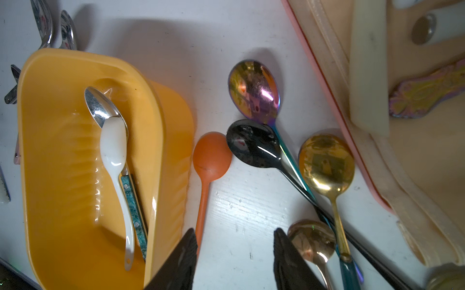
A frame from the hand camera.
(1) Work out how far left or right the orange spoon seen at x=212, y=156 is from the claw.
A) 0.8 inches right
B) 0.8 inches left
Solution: B
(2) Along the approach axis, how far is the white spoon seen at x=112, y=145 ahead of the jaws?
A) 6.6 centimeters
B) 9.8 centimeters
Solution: B
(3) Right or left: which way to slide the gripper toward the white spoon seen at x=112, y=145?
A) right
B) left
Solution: B
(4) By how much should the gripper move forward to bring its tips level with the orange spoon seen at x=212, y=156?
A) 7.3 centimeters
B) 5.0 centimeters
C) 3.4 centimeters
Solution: A
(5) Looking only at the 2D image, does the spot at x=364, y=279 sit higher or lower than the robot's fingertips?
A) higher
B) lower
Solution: B
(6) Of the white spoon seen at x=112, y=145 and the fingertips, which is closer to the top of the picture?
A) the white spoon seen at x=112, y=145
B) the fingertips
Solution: A
